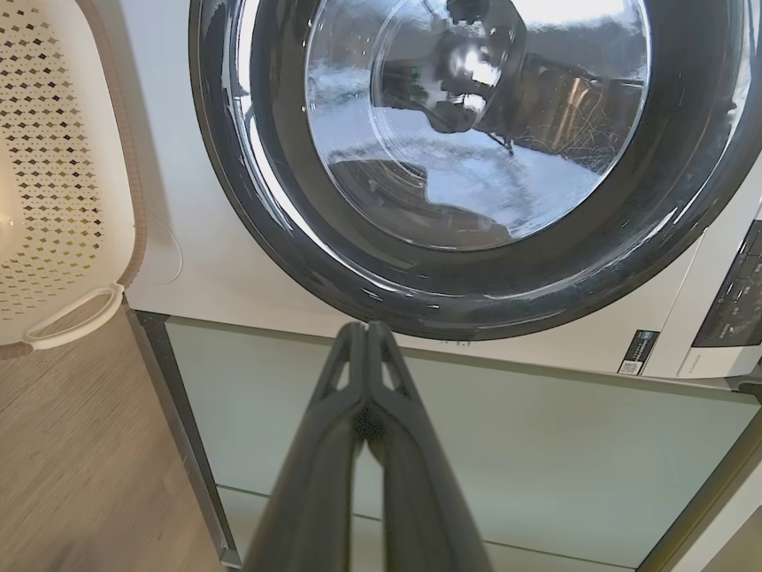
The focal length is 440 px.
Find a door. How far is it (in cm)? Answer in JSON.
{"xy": [296, 233], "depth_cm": 45.5}
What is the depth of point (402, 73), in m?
0.410
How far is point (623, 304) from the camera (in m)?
0.458
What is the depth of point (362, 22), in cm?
39.1
